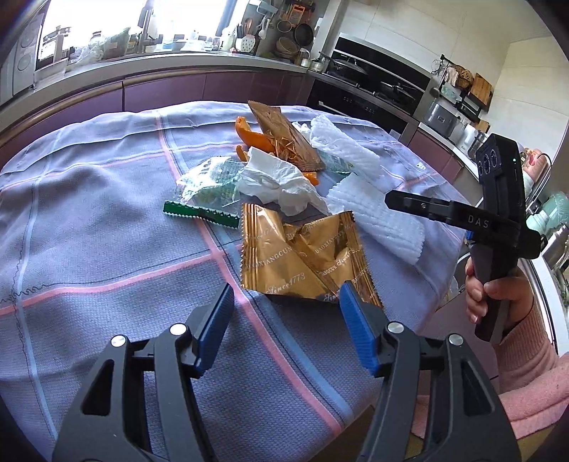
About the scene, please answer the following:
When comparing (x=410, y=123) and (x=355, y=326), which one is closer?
(x=355, y=326)

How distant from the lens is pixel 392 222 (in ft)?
0.633

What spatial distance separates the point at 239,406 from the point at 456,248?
0.327 m

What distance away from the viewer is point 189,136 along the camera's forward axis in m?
0.237

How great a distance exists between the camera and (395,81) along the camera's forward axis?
1.391m

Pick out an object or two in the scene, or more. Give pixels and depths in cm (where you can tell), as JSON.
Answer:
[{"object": "crumpled gold wrapper", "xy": [302, 256], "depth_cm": 13.7}, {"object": "purple checked tablecloth", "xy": [89, 220]}, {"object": "brown wrapper", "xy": [285, 135], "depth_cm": 23.1}, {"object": "green strip", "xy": [199, 213], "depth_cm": 15.2}, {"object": "clear green bag", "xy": [210, 177]}, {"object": "white tissue", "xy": [277, 181], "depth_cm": 16.7}]

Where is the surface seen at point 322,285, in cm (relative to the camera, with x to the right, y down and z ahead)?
(2.1, 3.3, 12.4)

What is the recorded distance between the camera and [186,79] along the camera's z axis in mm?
546

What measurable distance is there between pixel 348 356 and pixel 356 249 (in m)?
0.075

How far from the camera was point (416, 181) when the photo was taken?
0.371 meters

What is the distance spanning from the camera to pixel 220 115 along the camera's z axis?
29.6cm

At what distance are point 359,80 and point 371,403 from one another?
1826mm

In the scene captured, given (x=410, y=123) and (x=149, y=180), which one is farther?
(x=410, y=123)

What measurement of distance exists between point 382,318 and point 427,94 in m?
2.115

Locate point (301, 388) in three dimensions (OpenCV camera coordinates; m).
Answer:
(0.008, 0.085, 0.094)

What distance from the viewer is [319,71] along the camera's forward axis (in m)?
1.416

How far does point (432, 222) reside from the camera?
27.2cm

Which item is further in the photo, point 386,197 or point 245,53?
point 245,53
